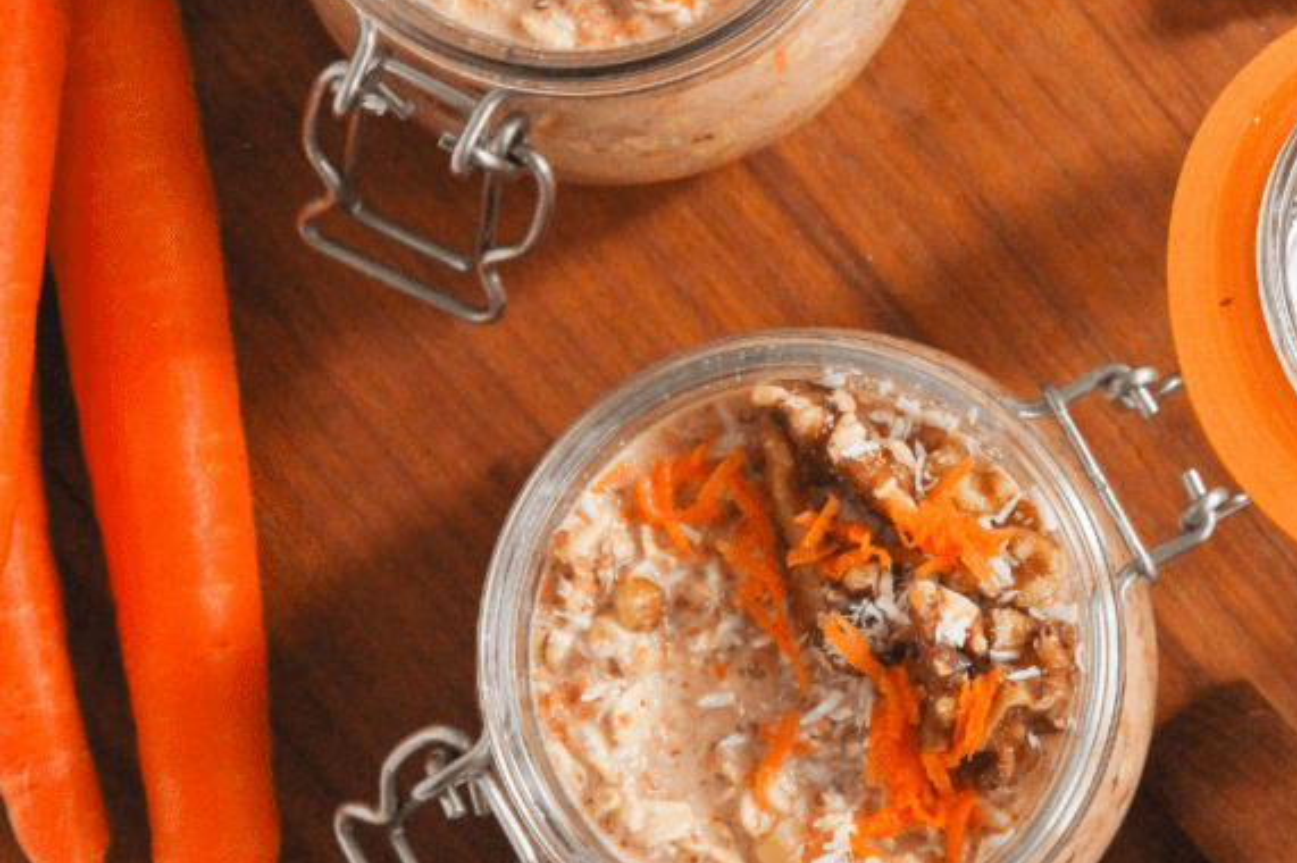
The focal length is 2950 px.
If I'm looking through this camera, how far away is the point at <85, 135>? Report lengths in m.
0.475 m

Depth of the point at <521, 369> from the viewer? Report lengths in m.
0.474 m

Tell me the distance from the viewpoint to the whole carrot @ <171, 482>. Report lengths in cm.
46.5 cm

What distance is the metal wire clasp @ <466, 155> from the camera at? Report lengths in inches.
16.6 in

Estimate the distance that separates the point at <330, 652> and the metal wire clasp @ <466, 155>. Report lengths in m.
0.099 m

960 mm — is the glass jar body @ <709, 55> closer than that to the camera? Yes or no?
Yes

